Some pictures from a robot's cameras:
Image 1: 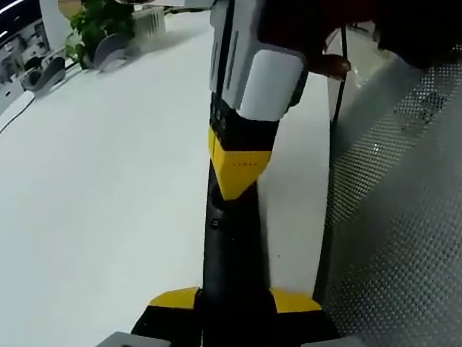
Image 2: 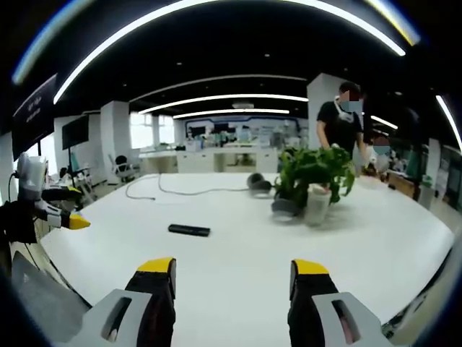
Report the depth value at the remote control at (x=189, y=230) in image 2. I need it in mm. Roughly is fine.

476

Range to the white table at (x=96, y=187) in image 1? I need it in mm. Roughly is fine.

177

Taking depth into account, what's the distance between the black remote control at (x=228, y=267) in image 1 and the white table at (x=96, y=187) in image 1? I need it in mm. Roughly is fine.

153

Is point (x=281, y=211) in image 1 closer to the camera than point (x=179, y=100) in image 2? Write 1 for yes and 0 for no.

1

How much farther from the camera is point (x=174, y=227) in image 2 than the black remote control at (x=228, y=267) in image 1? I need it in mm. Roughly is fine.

381

